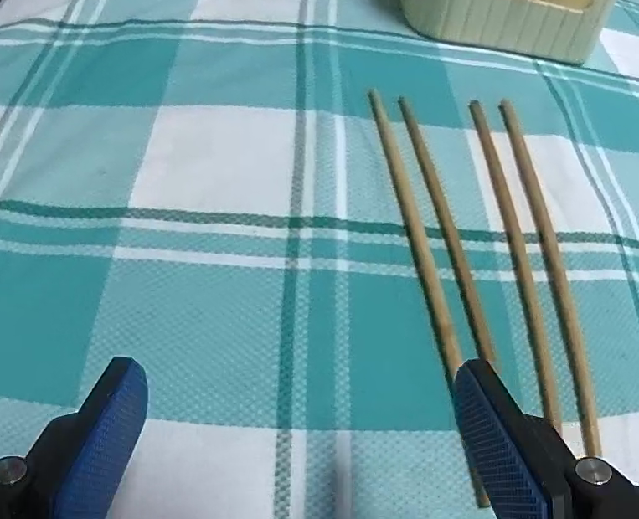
depth of the spot at pixel column 434, row 336
I need it in inches. A rough figure will do.
8 inches
Need depth of the spot at pixel column 369, row 267 from the camera. I need it in inches. A rough figure will do.
9 inches
From the camera's point of view, is the spot at pixel column 285, row 61 more than 5 inches away? True or false?
true
How far away from the viewer does the spot at pixel column 295, row 53 sit (inches)? A rough figure will do.
12 inches
What is the distance between the spot at pixel column 15, row 276 and the spot at pixel column 434, row 336, measured point to point (inches)? A rough figure will do.
7 inches
The spot at pixel column 100, row 470 is how far from the camera (inches)? A rough figure will do.
3 inches
Tell me the distance from the camera to the spot at pixel column 15, row 276. I need it in inches. A rough figure will do.
8 inches
please estimate depth for the spot at pixel column 471, row 413
I need it in inches. A rough figure will do.
4 inches
